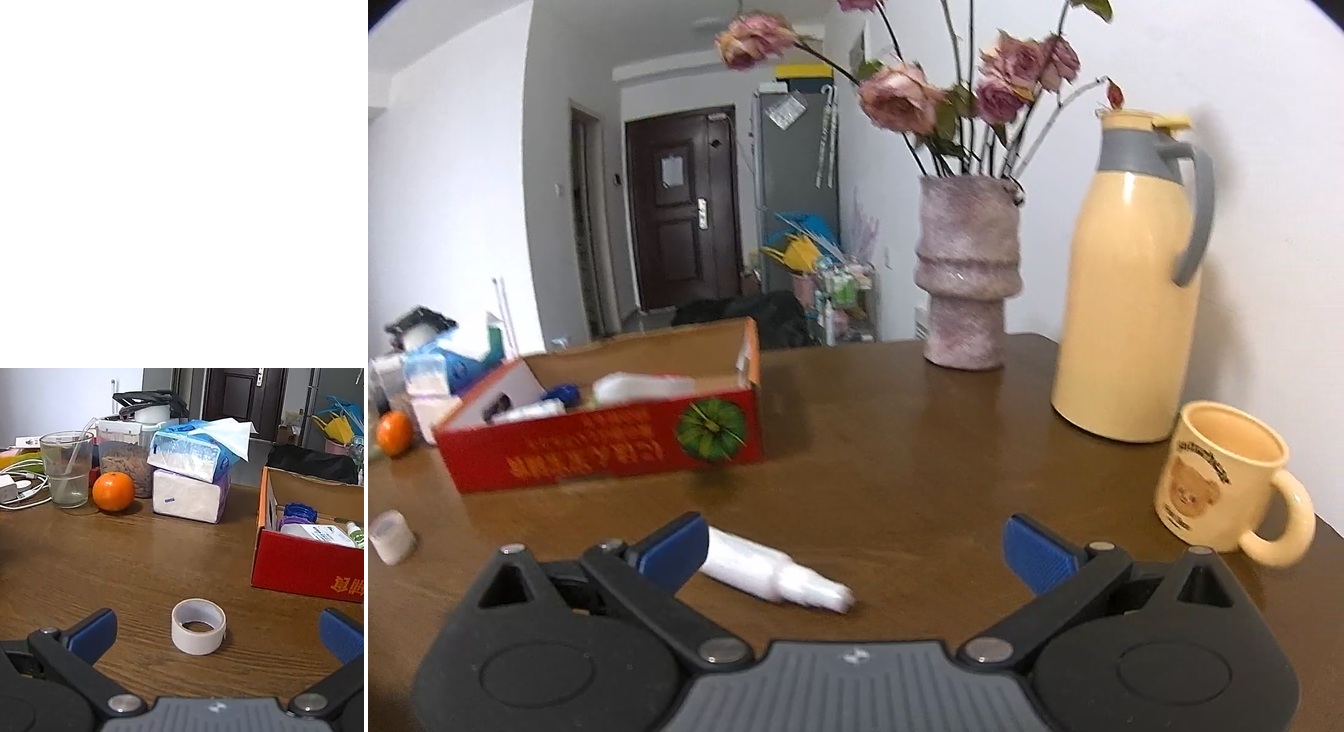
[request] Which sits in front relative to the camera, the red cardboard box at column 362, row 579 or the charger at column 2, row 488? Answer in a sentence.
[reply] In the depth comparison of the red cardboard box at column 362, row 579 and the charger at column 2, row 488, the closer one is the red cardboard box.
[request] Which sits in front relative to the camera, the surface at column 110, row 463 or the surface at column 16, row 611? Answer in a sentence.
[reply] In the depth comparison of the surface at column 110, row 463 and the surface at column 16, row 611, the closer one is the surface at column 16, row 611.
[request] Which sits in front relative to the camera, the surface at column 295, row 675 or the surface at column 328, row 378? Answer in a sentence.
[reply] In the depth comparison of the surface at column 295, row 675 and the surface at column 328, row 378, the closer one is the surface at column 295, row 675.
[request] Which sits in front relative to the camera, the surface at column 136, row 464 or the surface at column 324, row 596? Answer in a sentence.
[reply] In the depth comparison of the surface at column 136, row 464 and the surface at column 324, row 596, the closer one is the surface at column 324, row 596.
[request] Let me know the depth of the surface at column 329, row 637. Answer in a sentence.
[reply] Looking through the camera, the surface at column 329, row 637 is about 12.1 cm away.
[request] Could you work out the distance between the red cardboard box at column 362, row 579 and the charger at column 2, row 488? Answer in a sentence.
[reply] The charger at column 2, row 488 lies at a distance from the red cardboard box at column 362, row 579 of about 53.9 cm.
